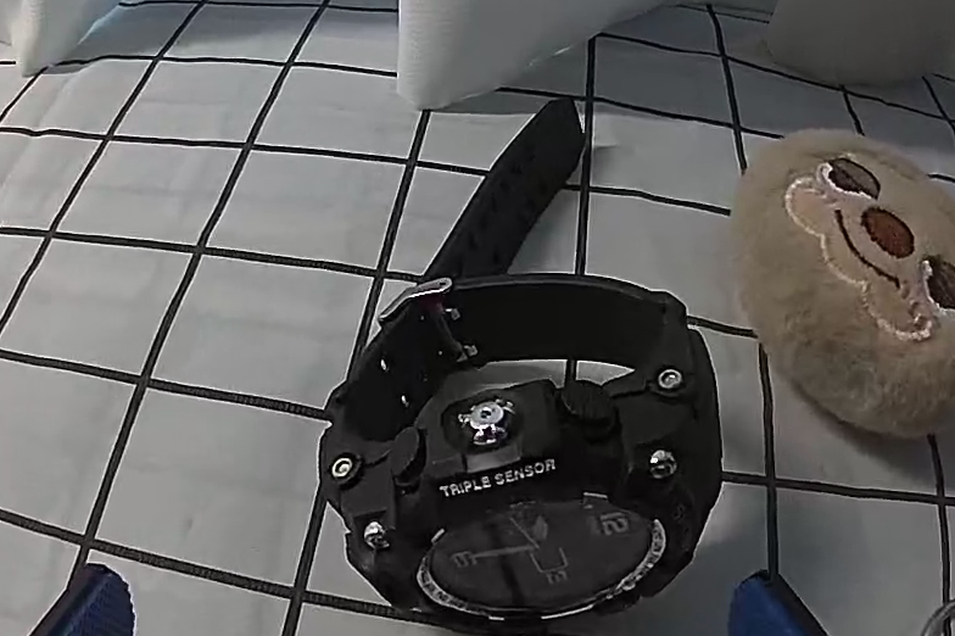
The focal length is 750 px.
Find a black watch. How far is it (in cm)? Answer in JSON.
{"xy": [524, 481], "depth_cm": 9.6}
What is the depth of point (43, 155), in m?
0.204
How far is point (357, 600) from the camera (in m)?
0.139
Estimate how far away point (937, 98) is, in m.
0.233
